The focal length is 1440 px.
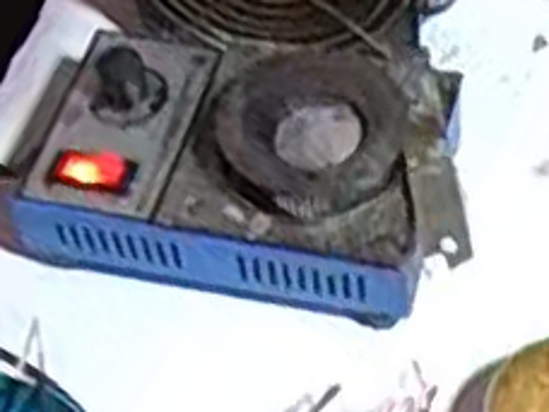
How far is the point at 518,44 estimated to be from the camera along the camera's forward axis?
0.618 metres

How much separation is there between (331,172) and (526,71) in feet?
0.449

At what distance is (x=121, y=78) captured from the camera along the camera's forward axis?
563 mm

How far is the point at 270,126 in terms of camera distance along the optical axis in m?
0.525

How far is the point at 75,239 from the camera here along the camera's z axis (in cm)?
53.6

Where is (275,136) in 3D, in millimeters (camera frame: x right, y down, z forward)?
(1, -25, 522)

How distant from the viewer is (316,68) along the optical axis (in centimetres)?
56.8

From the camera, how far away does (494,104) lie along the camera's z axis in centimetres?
59.5

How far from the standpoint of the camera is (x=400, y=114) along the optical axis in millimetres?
514

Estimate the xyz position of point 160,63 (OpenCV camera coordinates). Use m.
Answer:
(-0.044, -0.055, 0.568)

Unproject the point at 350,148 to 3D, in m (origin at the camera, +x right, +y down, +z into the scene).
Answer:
(0.027, -0.021, 0.517)

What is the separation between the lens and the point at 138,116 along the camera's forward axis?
1.836ft

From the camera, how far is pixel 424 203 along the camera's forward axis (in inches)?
20.08

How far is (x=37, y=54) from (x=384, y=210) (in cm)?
19.7
